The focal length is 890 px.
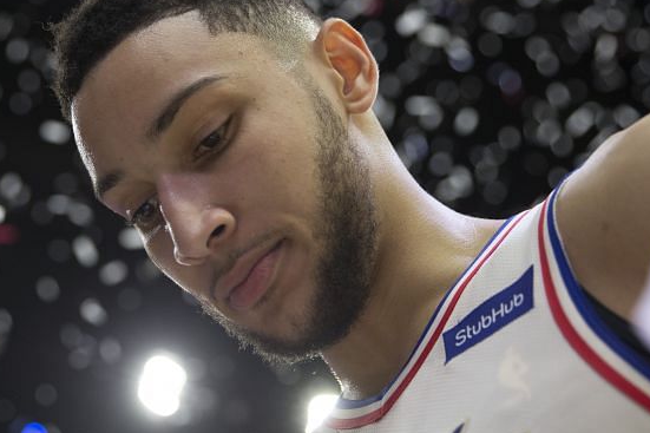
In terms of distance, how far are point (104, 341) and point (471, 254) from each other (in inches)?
109

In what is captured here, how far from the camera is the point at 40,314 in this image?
342 centimetres

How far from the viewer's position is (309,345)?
3.17 feet

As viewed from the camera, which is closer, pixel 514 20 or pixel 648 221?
pixel 648 221

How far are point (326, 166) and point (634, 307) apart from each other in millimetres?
382

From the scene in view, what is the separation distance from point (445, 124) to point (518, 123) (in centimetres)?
23

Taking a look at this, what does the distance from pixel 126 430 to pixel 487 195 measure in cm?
173

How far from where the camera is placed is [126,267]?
10.9 ft

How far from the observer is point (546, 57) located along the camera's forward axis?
271cm

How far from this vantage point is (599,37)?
2.64 metres

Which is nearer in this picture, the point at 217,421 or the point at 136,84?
the point at 136,84

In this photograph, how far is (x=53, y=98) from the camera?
296 cm

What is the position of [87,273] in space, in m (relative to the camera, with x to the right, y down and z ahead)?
(-0.90, 0.21, 3.36)

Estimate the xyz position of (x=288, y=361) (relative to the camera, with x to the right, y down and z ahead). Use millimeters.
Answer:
(-41, 164, 1007)

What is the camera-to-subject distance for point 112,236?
3.25 meters

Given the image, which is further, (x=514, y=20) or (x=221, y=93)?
(x=514, y=20)

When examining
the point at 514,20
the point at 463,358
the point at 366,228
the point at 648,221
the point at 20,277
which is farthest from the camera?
the point at 20,277

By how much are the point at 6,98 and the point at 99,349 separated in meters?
1.08

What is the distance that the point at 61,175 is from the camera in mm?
3143

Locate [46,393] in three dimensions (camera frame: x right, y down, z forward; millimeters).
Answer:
(-1109, 705, 3520)

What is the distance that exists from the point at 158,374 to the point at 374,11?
1623mm

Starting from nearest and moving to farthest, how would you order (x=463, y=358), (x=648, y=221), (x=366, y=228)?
(x=648, y=221) → (x=463, y=358) → (x=366, y=228)

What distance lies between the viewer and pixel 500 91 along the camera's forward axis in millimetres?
2820
